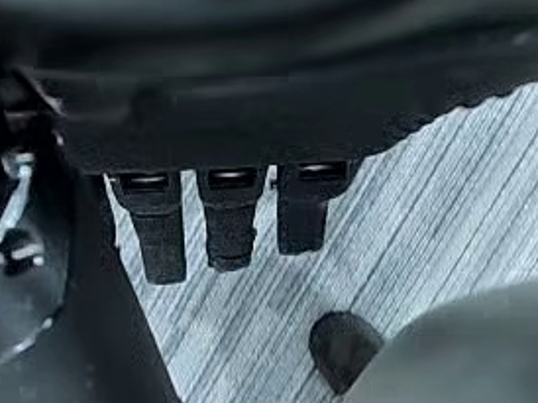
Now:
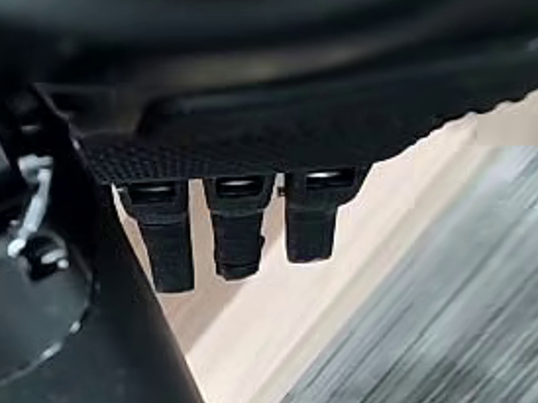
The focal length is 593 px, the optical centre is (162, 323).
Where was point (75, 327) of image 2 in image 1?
moved
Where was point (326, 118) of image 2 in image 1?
on the gripper
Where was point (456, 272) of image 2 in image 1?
hidden
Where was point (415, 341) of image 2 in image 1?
hidden
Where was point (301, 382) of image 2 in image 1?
hidden
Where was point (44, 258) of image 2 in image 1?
moved
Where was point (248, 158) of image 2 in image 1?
on the gripper
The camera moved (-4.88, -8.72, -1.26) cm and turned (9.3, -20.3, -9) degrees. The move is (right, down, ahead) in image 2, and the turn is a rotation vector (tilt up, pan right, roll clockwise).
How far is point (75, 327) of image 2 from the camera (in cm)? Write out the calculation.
Same point in image 1: it moved, so can't triangulate
Depth by eye ≈ 6.5 cm
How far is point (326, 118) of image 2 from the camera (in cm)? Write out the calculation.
Same point in image 1: it moves with the camera, so can't triangulate
Depth by eye ≈ 6.2 cm
